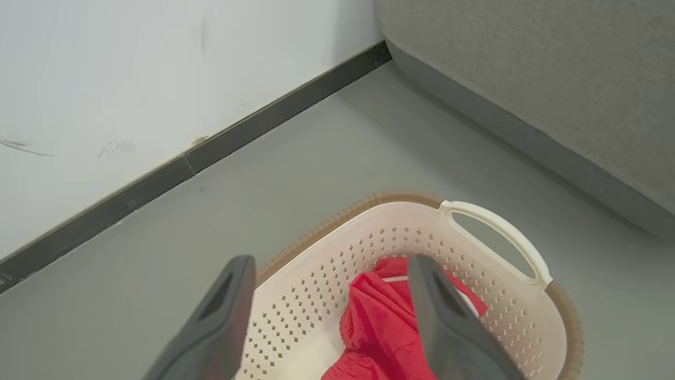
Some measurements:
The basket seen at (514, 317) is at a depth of 35.2cm.
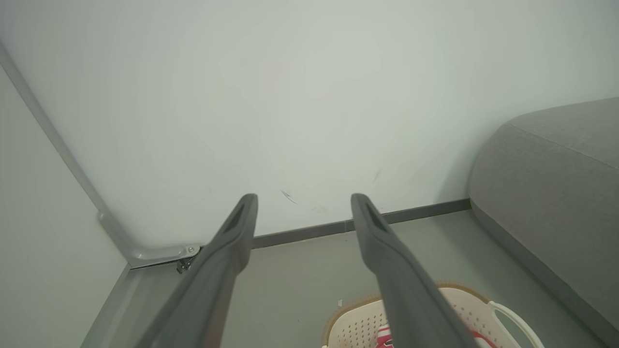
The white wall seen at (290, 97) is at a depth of 53.9cm.
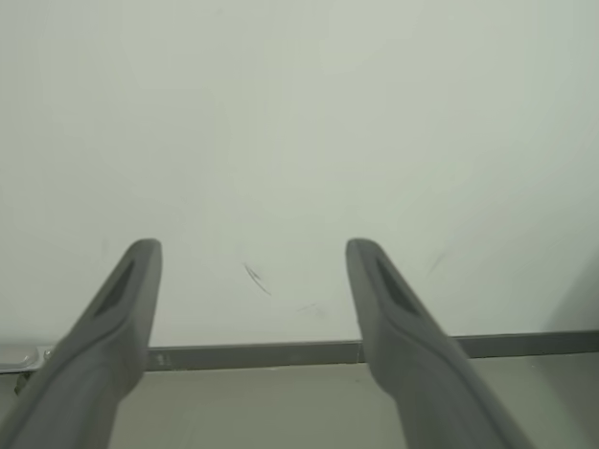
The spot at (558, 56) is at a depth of 53.9cm.
